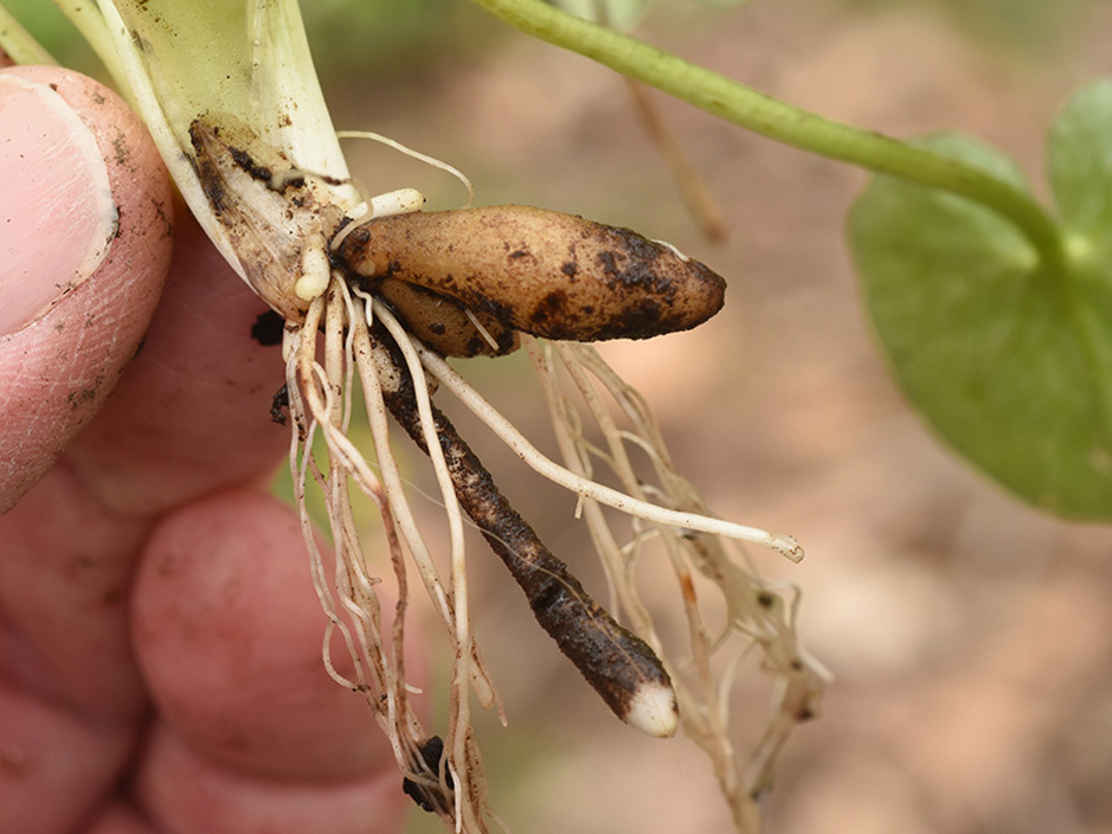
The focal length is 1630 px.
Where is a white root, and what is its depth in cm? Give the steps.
Position in the image: (592, 485)
Edge pixels: (414, 344), (798, 560)
Apparent span = sqrt((798 - 414)**2 + (560 - 344)**2) = 441 px
True span ~ 2.6 cm
Distance = focal length * true span / apparent span = 1630 * 2.6 / 441 = 9.6 cm
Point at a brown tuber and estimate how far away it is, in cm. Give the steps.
Position in the image: (540, 270)
Edge pixels: (345, 239), (720, 300)
Apparent span = sqrt((720 - 345)**2 + (300 - 239)**2) = 380 px
True span ~ 2.1 cm
Distance = focal length * true span / apparent span = 1630 * 2.1 / 380 = 9.0 cm
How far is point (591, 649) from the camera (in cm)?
9.1
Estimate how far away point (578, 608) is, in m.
0.092
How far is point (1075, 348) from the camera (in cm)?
12.1
